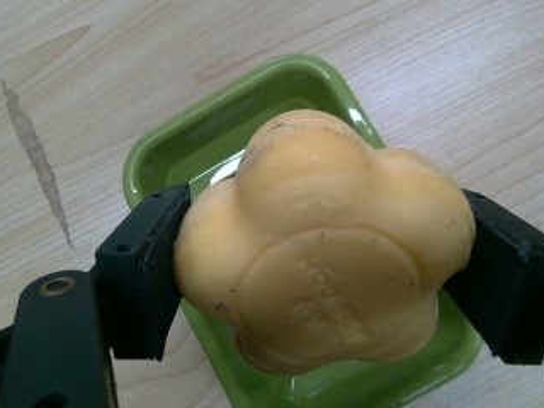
the orange flower-shaped soap at (322, 247) range from camera (inches)	2.3
camera range to the green dish at (169, 153) (inches)	5.8
farther of the point at (391, 330) and the point at (124, 63)	point at (124, 63)
the point at (169, 220) distance from the point at (109, 175) (inches)	4.6
